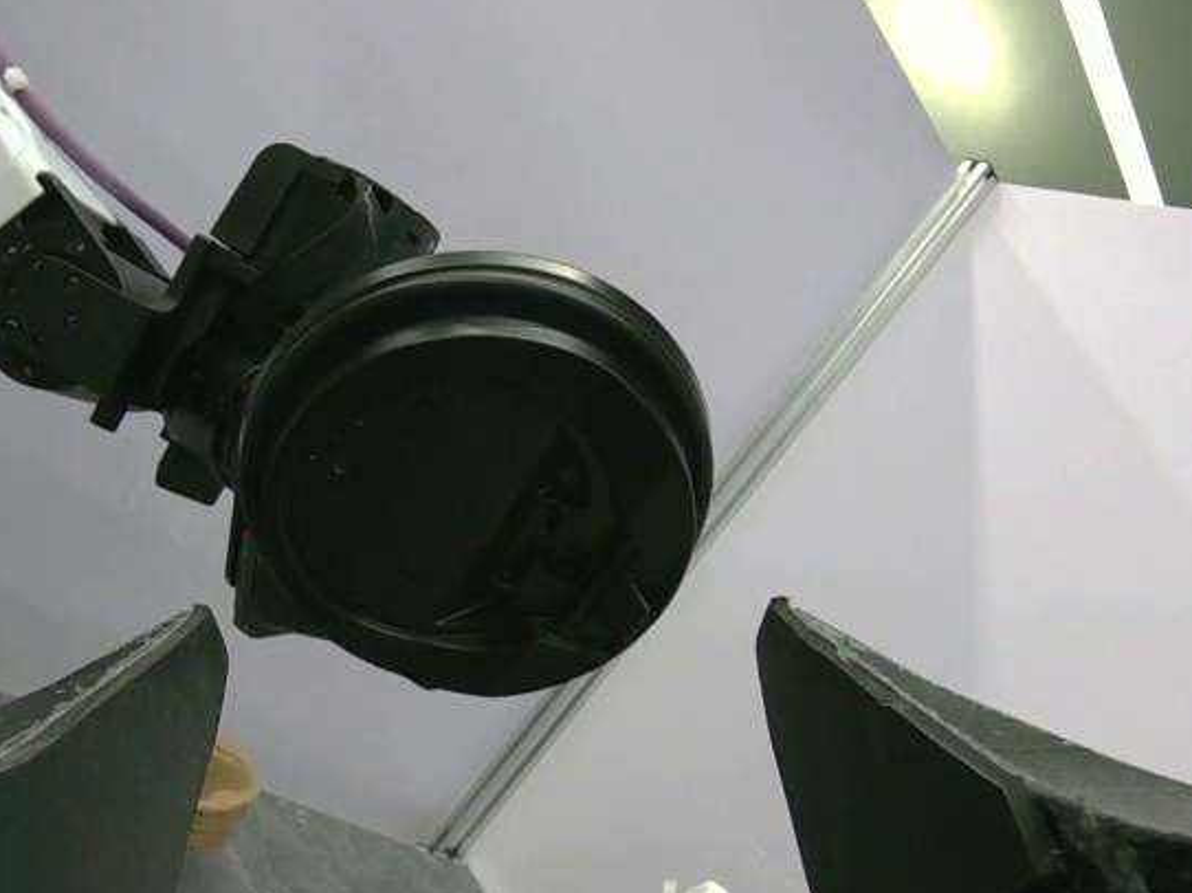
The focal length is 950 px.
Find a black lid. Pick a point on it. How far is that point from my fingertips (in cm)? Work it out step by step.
Where the fingertips would meet: pixel (488, 627), depth: about 15.0 cm
Black lid: pixel (473, 434), depth: about 16.2 cm
Forward = object depth - fingertip depth = 16.2 - 15.0 = 1.2 cm
Right of the fingertips: about -0.3 cm
Down from the fingertips: about -3.1 cm
Straight-line distance = sqrt(forward^2 + right^2 + down^2) = sqrt(1.2^2 + (-0.3)^2 + (-3.1)^2) = 3.3 cm
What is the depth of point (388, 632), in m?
0.184
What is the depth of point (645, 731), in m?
0.991
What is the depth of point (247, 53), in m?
0.682
